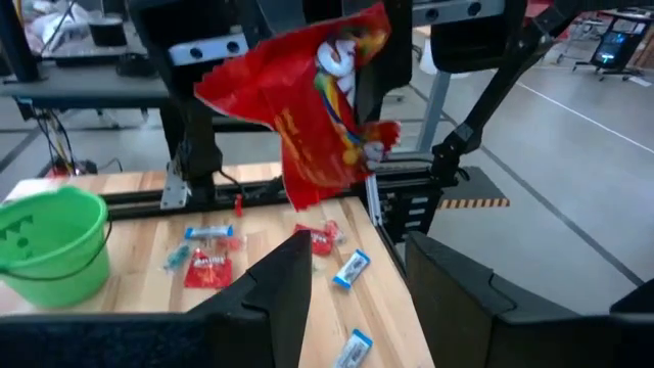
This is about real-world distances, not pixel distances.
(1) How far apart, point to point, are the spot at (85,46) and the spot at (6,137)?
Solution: 213.1 cm
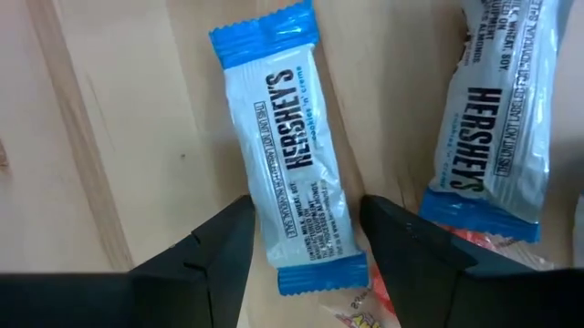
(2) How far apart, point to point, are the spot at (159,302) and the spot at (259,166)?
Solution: 5.6 cm
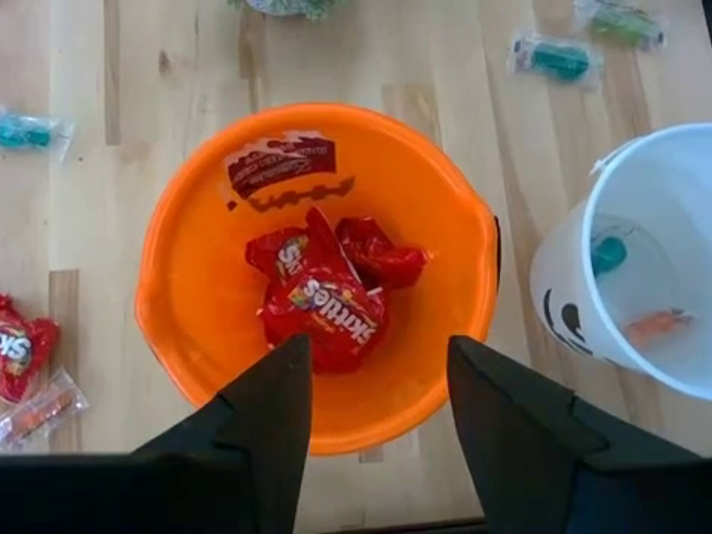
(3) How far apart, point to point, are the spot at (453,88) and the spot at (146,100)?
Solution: 24.3 cm
